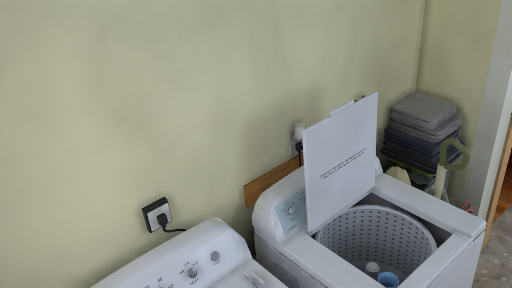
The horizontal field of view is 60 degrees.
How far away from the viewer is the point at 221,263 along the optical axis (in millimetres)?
1681

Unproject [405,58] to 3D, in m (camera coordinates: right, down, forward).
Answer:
(0.815, -0.466, 2.423)

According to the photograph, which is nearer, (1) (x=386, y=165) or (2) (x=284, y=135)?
(2) (x=284, y=135)

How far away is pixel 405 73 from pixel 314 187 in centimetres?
110.0

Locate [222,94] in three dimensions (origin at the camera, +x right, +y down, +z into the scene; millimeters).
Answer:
(-125, -185, 1661)

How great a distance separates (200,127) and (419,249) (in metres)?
1.154

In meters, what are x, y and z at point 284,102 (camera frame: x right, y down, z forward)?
(0.122, -0.178, 1.903)

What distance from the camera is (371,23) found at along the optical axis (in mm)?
2111

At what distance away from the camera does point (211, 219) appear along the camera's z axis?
173.6 cm

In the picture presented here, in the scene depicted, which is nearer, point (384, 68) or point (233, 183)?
point (233, 183)

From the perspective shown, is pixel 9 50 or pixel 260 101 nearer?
pixel 9 50

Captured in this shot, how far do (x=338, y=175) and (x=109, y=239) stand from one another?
92.2cm

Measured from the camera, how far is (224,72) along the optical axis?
5.348 feet

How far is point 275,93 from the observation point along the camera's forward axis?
1847 millimetres

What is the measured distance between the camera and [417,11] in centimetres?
233.7

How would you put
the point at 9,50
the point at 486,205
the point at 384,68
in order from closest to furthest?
the point at 9,50 < the point at 384,68 < the point at 486,205

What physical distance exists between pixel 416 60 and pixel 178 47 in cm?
156.8

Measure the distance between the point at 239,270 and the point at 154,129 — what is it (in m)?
0.633

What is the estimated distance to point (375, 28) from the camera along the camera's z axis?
214.6cm

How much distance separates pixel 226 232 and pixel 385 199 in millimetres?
801

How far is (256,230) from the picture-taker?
1909 millimetres

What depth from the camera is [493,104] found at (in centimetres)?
229.1

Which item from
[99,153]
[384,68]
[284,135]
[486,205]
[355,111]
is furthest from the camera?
[486,205]
